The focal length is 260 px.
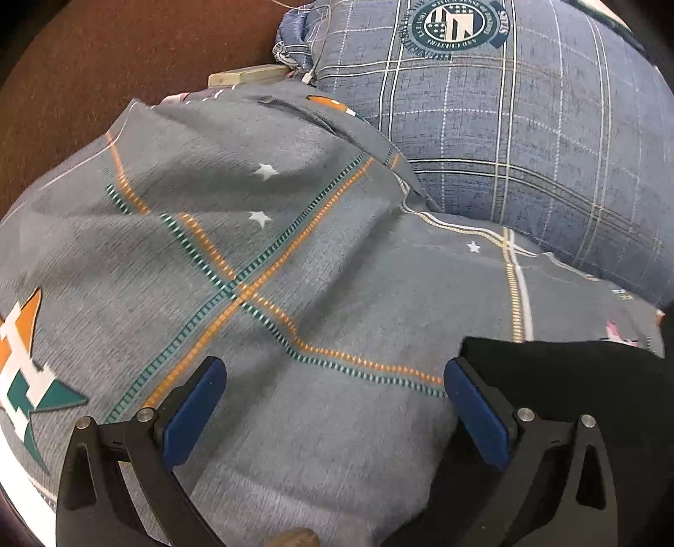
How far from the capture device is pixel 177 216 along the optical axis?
0.127m

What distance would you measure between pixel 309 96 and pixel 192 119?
0.159 metres

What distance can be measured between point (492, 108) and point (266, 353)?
364 millimetres

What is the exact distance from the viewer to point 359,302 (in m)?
0.203

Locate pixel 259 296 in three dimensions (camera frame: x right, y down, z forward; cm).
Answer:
(-4.7, 0.8, 15.7)

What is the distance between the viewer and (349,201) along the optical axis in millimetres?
223

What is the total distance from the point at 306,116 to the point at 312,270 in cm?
18.9

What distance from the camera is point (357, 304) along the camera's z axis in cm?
20.2

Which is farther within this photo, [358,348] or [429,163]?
[429,163]

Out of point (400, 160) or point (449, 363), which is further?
point (400, 160)

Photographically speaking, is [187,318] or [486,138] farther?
[486,138]

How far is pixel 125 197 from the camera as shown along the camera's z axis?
4.48 inches

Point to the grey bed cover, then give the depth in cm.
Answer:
[295,261], 18.1 cm

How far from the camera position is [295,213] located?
7.32 inches

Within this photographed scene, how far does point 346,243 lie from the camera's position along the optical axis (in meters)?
0.218

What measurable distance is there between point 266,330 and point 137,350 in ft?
0.262

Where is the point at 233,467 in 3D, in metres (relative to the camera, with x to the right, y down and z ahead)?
(-0.056, 0.101, 0.108)

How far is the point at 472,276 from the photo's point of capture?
0.224 metres
